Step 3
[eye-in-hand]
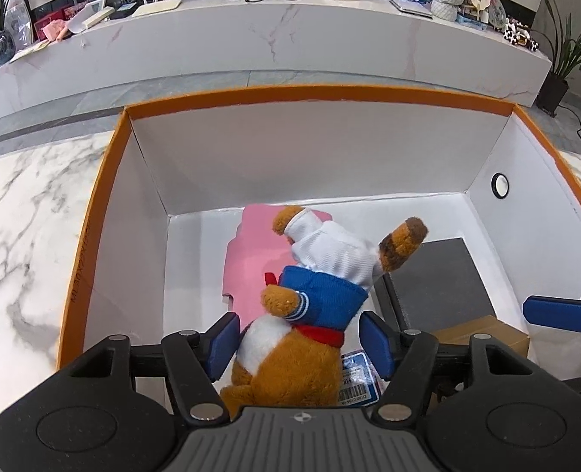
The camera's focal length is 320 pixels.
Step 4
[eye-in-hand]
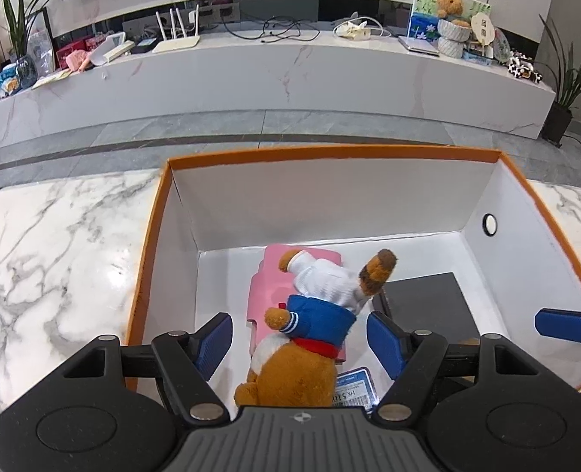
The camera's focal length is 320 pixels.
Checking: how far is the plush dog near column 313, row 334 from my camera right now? It's about 16.8 centimetres away.
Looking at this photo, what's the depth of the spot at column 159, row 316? I'd say 17.1 centimetres.
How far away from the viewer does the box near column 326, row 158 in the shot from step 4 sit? The camera is 22.3 centimetres from the box near column 326, row 158 in the shot from step 4.
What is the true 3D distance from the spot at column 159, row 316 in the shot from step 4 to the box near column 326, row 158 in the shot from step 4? 15.2 centimetres or so.
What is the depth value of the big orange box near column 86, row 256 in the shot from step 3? Maybe 11.3 centimetres.
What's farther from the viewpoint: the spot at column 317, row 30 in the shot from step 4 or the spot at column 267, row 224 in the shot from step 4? The spot at column 317, row 30 in the shot from step 4, I'd say.
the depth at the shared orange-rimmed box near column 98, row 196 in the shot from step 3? It's roughly 12.8 centimetres from the lens.
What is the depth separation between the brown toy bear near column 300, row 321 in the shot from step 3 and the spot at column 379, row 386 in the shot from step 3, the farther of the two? It's 5.2 centimetres deeper.
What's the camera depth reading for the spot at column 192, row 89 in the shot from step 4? Roughly 114.6 centimetres.
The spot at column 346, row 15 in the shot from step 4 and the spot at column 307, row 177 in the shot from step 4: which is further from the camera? It's the spot at column 346, row 15 in the shot from step 4.
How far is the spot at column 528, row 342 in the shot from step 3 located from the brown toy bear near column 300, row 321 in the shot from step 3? About 12.6 centimetres.
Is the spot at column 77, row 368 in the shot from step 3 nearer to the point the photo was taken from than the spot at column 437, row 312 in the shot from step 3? yes
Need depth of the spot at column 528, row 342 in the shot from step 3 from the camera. Approximately 13.1 centimetres.
